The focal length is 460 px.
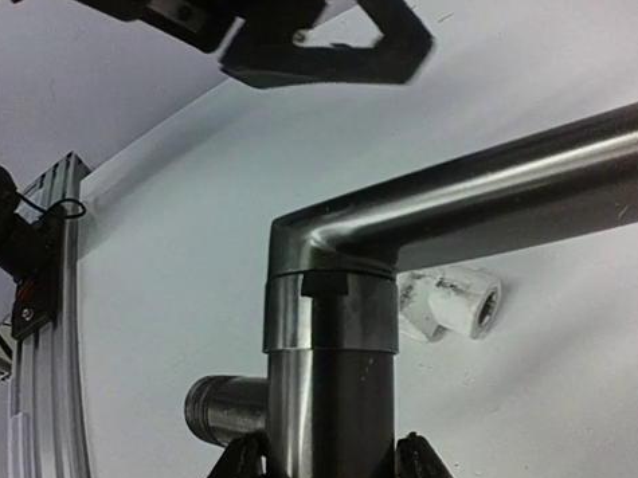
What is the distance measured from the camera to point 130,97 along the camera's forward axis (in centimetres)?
58.5

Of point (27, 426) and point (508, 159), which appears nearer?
point (508, 159)

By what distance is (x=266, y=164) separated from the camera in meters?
0.44

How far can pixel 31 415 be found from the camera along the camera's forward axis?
13.75 inches

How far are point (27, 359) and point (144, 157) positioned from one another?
29.0cm

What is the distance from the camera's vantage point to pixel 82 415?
0.34 metres

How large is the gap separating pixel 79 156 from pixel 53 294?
0.26 metres

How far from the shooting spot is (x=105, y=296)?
1.391 feet

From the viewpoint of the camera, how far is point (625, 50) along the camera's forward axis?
13.68 inches

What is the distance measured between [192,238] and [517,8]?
434 mm

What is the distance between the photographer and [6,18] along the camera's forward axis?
1.462 ft

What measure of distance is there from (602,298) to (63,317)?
46.2cm

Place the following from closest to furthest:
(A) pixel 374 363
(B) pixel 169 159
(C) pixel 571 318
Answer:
(A) pixel 374 363
(C) pixel 571 318
(B) pixel 169 159

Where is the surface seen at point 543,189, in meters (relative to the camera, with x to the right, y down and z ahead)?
(0.032, -0.007, 0.060)

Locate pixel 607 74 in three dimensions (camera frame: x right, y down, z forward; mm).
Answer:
(257, -145, 339)

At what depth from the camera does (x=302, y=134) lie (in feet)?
1.48

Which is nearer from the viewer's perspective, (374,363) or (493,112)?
(374,363)

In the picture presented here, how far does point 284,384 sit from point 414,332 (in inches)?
7.92

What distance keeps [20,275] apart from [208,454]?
33.1 centimetres

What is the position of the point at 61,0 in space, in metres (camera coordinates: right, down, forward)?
(-0.324, -0.294, 0.463)

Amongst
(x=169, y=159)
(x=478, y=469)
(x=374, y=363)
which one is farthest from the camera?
(x=169, y=159)

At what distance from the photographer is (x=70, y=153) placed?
23.71 inches

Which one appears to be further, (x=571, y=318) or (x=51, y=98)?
(x=51, y=98)
